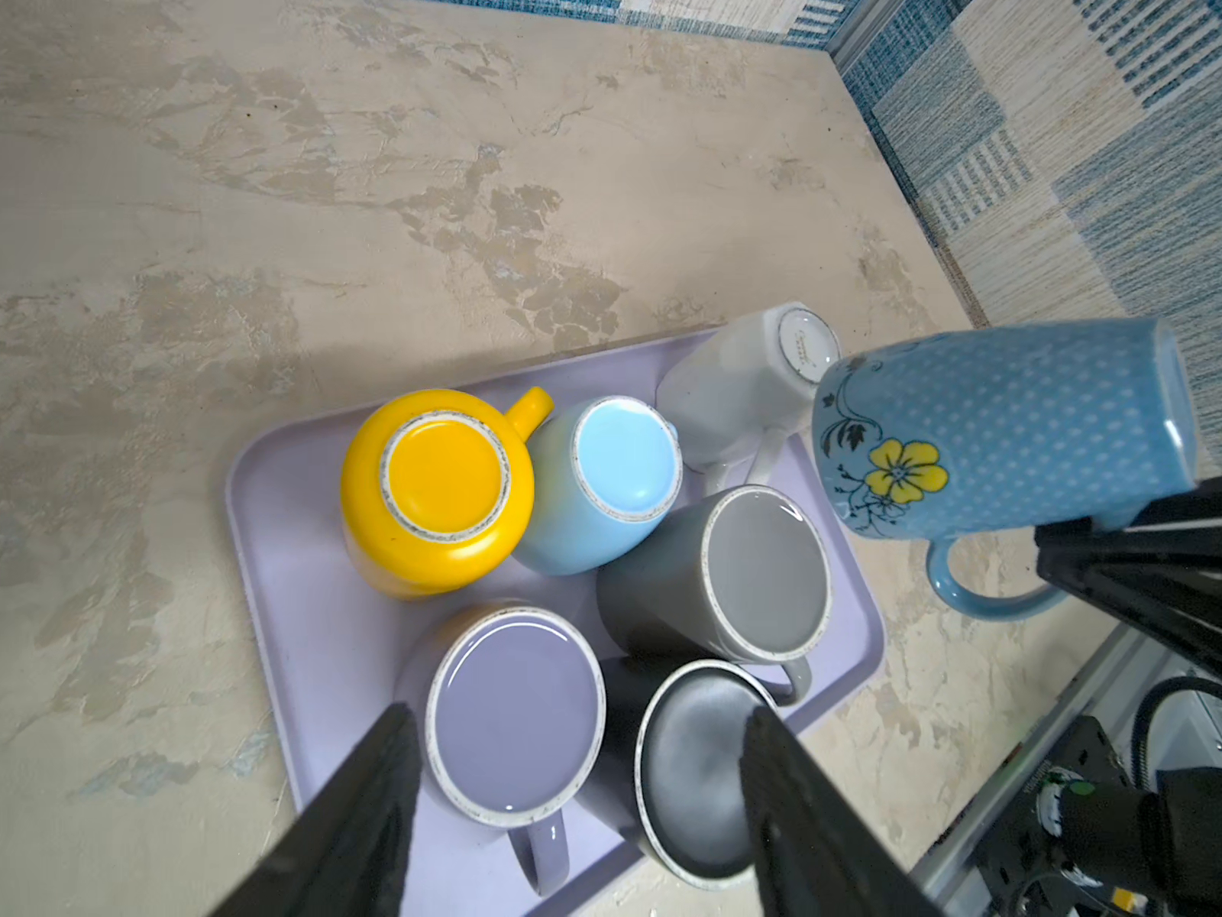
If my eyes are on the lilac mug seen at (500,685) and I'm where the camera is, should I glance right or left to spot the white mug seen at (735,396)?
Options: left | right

right

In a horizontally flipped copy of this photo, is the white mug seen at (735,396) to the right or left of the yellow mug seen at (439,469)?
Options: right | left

left

